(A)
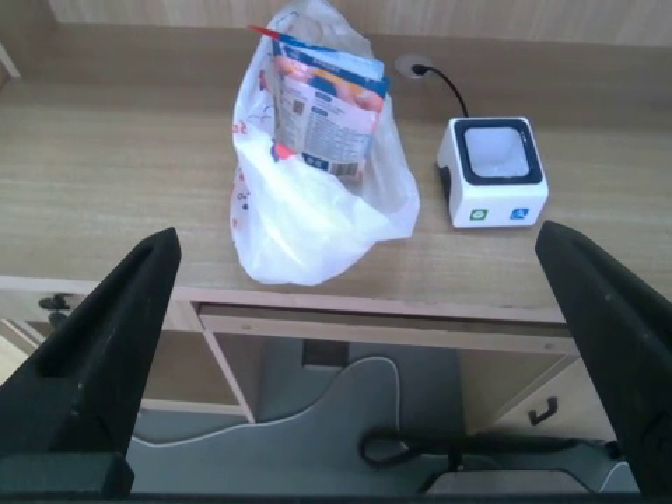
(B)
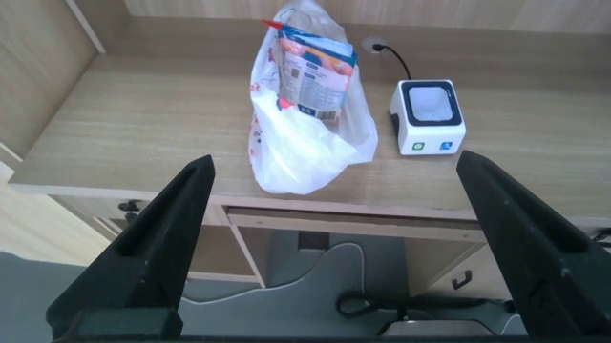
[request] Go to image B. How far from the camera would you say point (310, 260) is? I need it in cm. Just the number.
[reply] 109.0
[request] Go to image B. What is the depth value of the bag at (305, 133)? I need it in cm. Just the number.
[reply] 37.0
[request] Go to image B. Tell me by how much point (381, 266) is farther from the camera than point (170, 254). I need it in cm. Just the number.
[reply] 98.6
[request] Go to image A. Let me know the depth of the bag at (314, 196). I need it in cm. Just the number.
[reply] 37.1
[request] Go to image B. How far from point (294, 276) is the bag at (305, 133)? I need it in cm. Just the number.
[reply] 79.0
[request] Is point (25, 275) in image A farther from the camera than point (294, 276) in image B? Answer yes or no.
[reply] no
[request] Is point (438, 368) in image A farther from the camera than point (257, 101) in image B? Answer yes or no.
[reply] yes
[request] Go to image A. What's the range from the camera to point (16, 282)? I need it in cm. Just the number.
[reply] 44.8
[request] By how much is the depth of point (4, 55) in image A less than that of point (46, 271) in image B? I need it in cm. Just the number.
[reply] 51.5
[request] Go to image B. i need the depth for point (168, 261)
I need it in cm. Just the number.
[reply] 8.9
